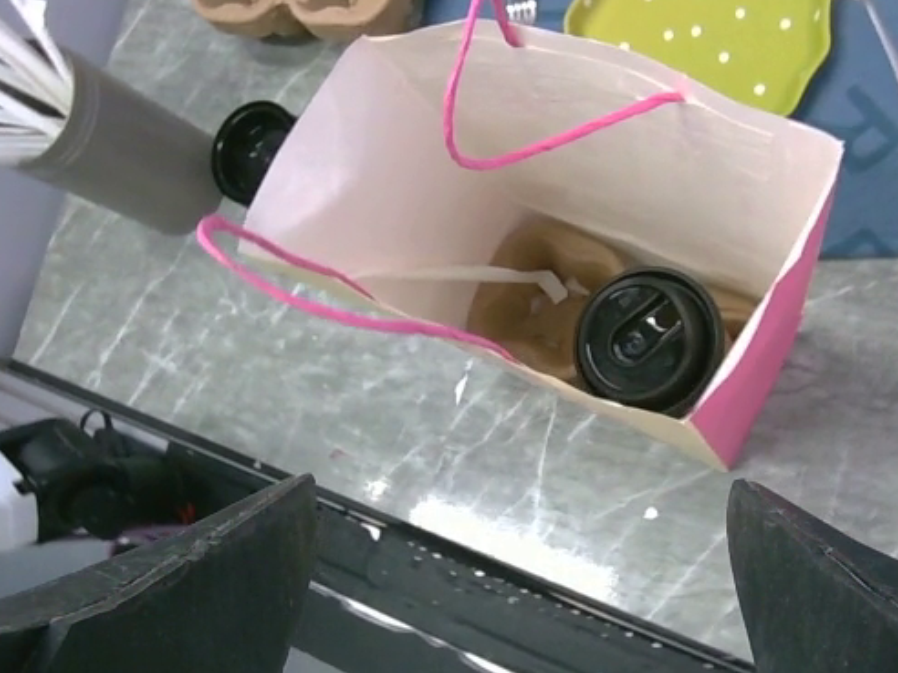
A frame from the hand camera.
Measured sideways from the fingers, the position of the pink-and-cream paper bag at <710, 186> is 3 inches right.
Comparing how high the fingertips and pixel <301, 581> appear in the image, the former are higher.
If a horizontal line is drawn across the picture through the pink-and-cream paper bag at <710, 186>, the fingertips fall below it.
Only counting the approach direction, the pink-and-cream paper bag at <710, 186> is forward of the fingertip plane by 8 inches.
